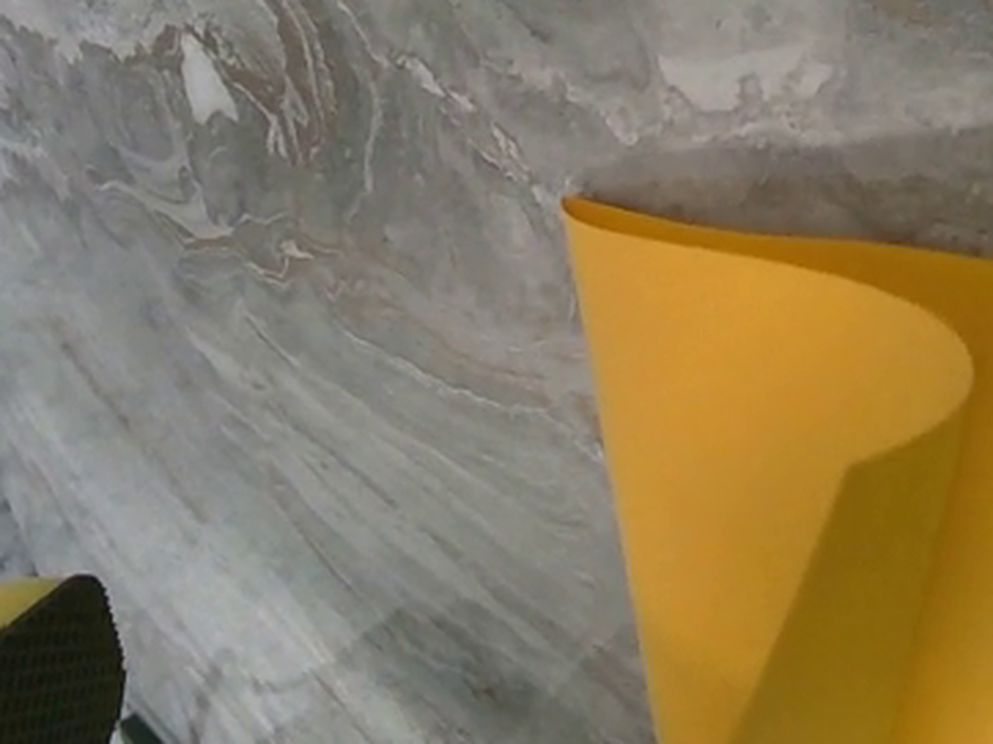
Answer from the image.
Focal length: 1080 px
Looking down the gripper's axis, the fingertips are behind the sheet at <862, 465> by 0.013m.
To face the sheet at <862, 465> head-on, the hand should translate 0.028m to the right and 0.006m up.
